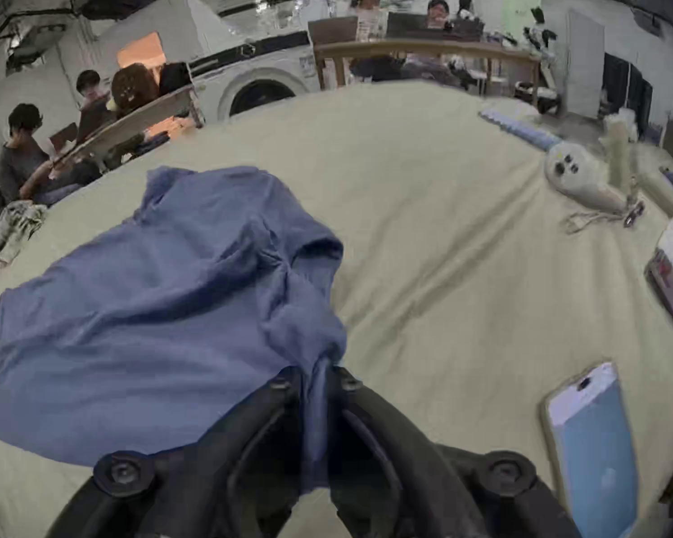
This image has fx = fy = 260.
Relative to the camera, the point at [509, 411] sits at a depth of 11 cm.
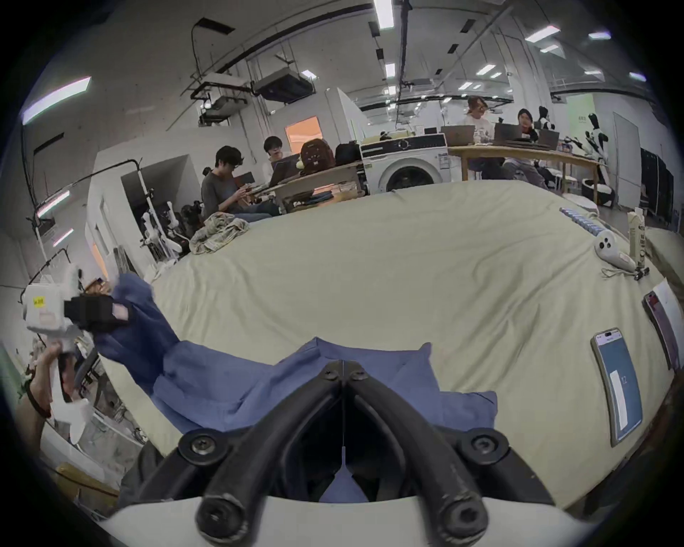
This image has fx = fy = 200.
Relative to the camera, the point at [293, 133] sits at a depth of 497 cm.
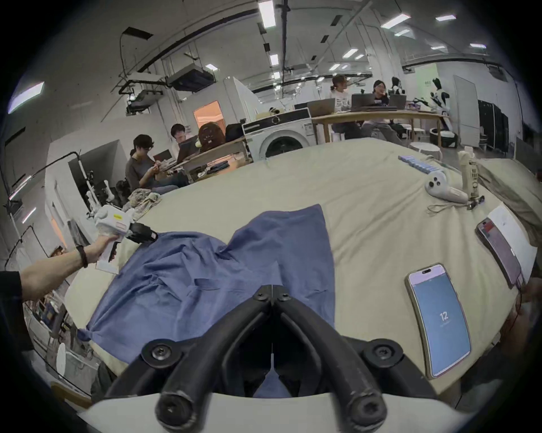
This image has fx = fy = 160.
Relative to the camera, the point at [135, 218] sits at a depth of 76 cm.
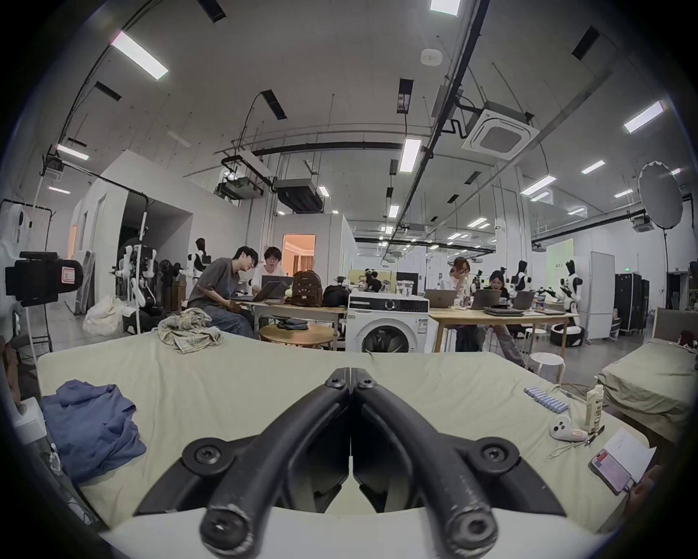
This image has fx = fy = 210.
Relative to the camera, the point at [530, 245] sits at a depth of 448 cm.
